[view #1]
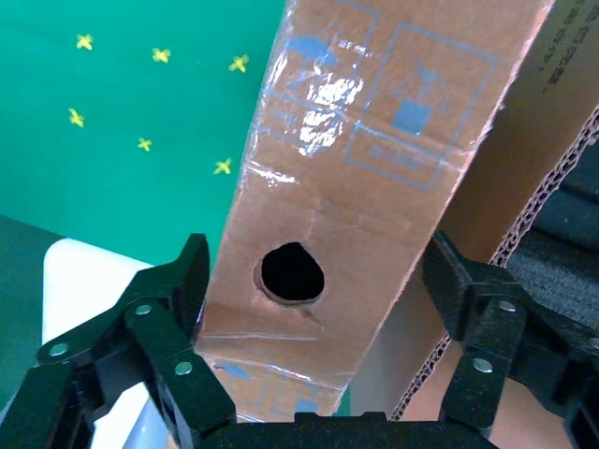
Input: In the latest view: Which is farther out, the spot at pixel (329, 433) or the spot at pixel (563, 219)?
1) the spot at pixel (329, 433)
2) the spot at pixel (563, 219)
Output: 2
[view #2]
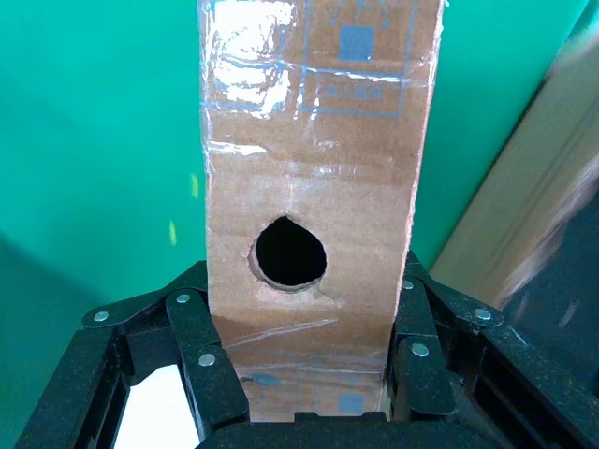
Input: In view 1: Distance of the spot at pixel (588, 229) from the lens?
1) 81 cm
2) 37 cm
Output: 2
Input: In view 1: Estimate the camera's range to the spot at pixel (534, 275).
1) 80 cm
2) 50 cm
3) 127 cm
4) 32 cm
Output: 4
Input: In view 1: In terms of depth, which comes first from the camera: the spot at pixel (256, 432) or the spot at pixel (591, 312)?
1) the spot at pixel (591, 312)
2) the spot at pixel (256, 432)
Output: 2
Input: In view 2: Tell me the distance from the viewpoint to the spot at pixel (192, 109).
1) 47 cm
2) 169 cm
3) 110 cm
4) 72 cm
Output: 1
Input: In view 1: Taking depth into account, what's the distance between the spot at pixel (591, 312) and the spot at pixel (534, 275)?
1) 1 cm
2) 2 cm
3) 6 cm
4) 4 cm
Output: 3
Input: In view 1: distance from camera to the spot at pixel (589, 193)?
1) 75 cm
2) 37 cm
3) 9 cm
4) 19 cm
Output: 2
